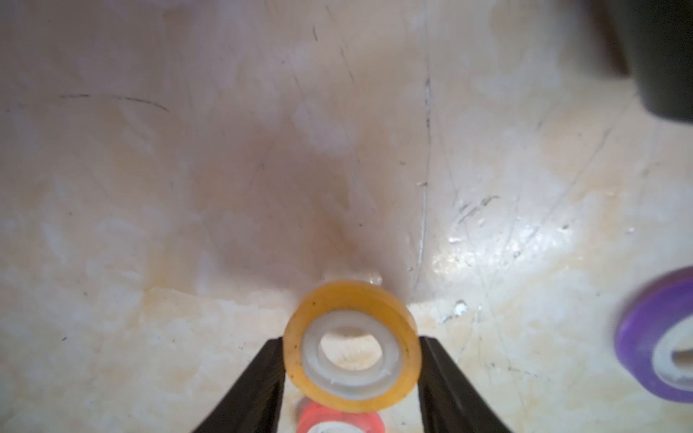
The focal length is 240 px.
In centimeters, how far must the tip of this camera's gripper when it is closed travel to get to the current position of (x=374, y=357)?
3.6

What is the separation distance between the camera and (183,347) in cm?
13.7

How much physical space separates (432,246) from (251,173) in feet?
0.264

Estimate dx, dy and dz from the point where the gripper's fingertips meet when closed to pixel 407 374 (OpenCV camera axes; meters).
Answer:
(0.023, 0.006, -0.004)

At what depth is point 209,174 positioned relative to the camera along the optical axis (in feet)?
0.338

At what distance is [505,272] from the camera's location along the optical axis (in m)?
0.101

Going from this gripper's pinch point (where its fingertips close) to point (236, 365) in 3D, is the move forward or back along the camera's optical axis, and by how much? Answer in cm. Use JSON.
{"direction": "forward", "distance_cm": 4.2}

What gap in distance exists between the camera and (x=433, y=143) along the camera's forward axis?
8.9cm

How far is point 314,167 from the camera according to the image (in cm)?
9.7

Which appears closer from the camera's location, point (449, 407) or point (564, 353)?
point (449, 407)

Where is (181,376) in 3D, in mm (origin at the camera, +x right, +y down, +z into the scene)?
(-100, 92, 145)

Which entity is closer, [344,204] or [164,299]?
[344,204]

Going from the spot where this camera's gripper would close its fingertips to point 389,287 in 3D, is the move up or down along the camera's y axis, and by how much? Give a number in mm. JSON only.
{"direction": "up", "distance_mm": 19}

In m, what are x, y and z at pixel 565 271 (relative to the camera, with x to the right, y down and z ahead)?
(0.088, 0.022, 0.098)

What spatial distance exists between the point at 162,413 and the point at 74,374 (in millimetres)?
61

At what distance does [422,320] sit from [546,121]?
0.290 feet

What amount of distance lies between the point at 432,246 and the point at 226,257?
3.70 inches

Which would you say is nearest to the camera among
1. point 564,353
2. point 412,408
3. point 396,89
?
point 396,89

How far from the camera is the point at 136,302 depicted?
131mm

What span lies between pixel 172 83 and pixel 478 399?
0.141 m

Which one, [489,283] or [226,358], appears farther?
[226,358]

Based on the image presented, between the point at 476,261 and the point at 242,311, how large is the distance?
0.113 m

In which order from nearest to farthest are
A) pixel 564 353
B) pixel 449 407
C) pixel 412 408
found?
pixel 449 407 < pixel 564 353 < pixel 412 408

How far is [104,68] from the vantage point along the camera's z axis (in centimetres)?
9.4

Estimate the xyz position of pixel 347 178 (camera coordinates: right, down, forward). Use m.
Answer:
(0.000, -0.013, 0.097)

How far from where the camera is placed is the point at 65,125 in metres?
0.104

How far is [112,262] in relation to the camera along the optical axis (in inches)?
4.89
